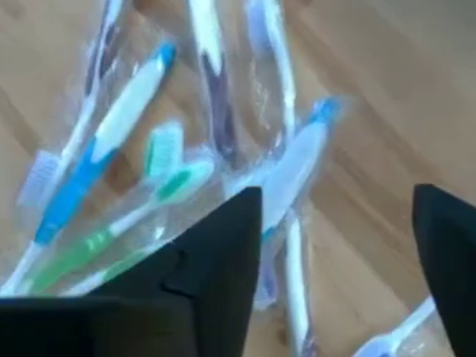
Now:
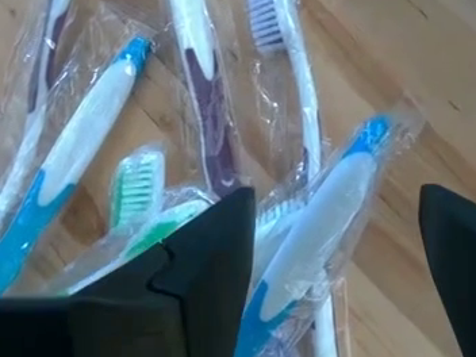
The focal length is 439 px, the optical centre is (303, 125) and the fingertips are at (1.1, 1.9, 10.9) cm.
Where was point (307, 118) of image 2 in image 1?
[287, 104]
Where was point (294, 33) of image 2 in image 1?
[279, 43]
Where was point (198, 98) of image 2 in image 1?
[209, 88]
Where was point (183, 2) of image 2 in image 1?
[201, 18]
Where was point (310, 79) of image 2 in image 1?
[290, 77]
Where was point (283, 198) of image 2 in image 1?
[265, 159]
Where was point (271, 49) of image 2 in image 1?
[263, 54]
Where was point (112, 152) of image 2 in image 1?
[145, 125]
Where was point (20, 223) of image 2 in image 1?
[77, 177]
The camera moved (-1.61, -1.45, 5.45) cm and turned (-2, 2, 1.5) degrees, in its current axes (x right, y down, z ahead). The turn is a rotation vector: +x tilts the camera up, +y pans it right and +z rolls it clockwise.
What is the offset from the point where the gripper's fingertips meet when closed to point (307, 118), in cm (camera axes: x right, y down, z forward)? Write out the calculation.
Same point in image 1: (287, 104)
Lens distortion: small
With the camera's turn undone = (287, 104) rotated by (2, -2, -1.5) degrees = (271, 89)
Shift in x = 271 - 307 = -36 px
Pixels from centre = 271 - 303 = -32 px
Depth = (focal length * move right - pixels from centre * move ahead) / shift = (439 * (-1.61) - (-32) * 5.45) / (-36) = (-706.79 - (-174.4)) / (-36) = -532.39 / (-36) = 14.8 cm
Right of the camera = (x - centre x) * depth / focal length = (307 - 303) * 14.8 / 439 = 0.1 cm
Down from the camera = (y - centre y) * depth / focal length = (118 - 125) * 14.8 / 439 = -0.2 cm
Offset = (right, down, depth) - fingertips = (0.1, -0.2, 14.8) - (1.1, 1.9, 10.9) = (-1.0, -2.1, 3.9) cm
Between the fingers? no
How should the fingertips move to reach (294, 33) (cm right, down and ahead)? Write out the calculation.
Same point in image 1: (279, 43)
Lens distortion: small
With the camera's turn undone = (279, 43) rotated by (2, -2, -1.5) degrees = (261, 28)
Shift in x = 261 - 294 = -33 px
Pixels from centre = 261 - 303 = -42 px
Depth = (focal length * move right - pixels from centre * move ahead) / shift = (439 * (-1.61) - (-42) * 5.45) / (-33) = (-706.79 - (-228.9)) / (-33) = -477.89 / (-33) = 14.5 cm
Right of the camera = (x - centre x) * depth / focal length = (294 - 303) * 14.5 / 439 = -0.3 cm
Down from the camera = (y - centre y) * depth / focal length = (33 - 125) * 14.5 / 439 = -3.0 cm
Offset = (right, down, depth) - fingertips = (-0.3, -3.0, 14.5) - (1.1, 1.9, 10.9) = (-1.4, -4.9, 3.6) cm
Between the fingers? no
